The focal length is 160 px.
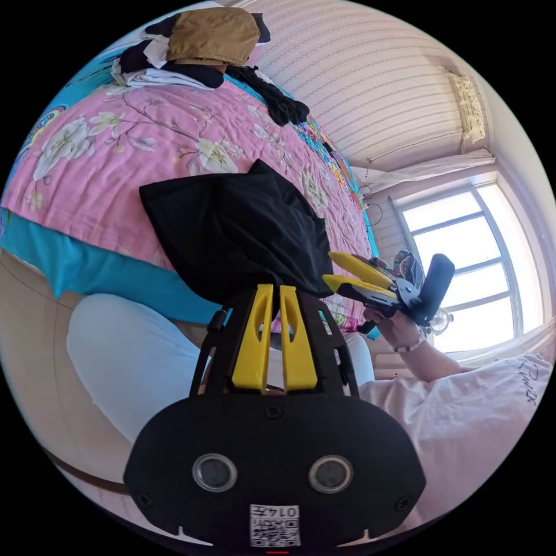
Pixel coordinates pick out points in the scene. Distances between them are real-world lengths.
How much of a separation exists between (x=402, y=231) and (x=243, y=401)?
2.297 m

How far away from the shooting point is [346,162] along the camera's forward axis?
1.497m

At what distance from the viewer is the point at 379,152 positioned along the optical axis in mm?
1413

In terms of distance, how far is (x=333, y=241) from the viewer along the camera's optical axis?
1.788ft

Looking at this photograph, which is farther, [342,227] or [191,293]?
[342,227]

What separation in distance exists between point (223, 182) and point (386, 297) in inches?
11.42

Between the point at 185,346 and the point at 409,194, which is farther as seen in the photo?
the point at 409,194

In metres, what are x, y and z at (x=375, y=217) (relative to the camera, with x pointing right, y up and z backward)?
(1.261, 0.869, -1.840)

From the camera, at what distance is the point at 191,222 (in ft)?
0.648

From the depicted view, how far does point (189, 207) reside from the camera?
0.632 ft

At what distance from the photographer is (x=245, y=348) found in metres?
0.074

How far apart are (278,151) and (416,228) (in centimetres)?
216.4

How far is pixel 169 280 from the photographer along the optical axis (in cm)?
19.8

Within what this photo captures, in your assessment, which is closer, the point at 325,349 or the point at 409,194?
the point at 325,349

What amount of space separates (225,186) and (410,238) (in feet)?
7.348

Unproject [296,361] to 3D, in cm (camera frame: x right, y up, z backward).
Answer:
(0.8, -3.5, -6.9)

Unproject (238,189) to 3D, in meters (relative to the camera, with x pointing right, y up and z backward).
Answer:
(-0.066, 0.152, -0.233)

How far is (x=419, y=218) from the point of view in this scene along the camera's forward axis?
1586 millimetres

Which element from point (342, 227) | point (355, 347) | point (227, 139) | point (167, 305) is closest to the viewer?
point (167, 305)

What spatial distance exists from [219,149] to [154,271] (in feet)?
0.857

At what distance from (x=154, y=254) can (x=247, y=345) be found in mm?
183

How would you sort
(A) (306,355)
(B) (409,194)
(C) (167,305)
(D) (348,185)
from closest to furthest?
(A) (306,355) < (C) (167,305) < (D) (348,185) < (B) (409,194)

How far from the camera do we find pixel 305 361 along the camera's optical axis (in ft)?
0.226
